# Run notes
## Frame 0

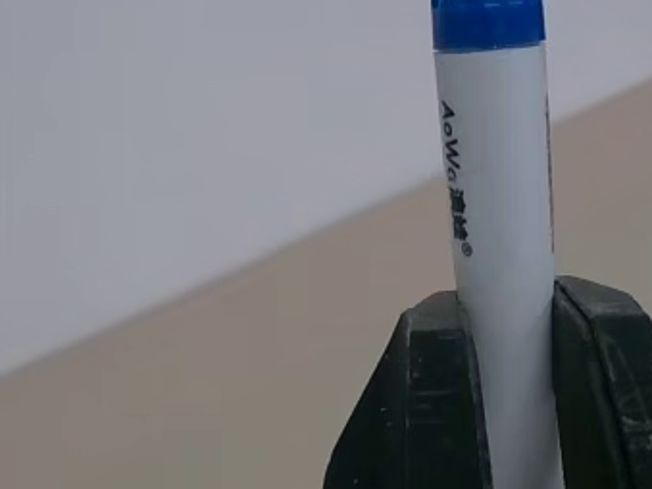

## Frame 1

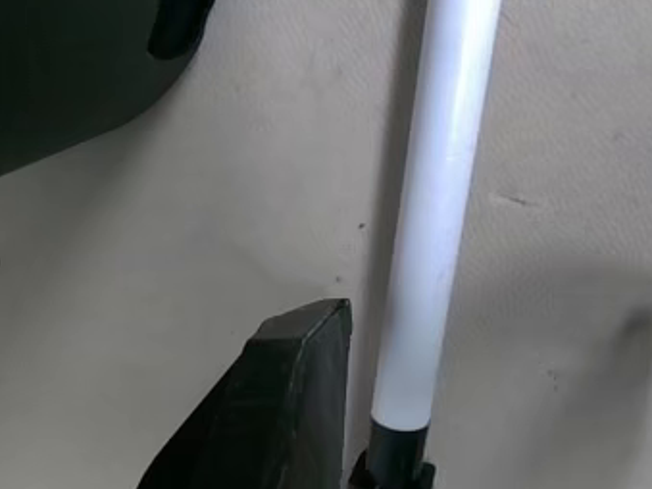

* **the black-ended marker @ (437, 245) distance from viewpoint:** 10cm.
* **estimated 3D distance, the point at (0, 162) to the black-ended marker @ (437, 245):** 5cm.
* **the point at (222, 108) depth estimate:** 11cm.
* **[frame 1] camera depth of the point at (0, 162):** 9cm.
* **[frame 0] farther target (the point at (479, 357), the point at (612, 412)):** The point at (479, 357).
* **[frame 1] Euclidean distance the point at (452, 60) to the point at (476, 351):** 4cm.
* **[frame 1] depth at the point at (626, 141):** 10cm.
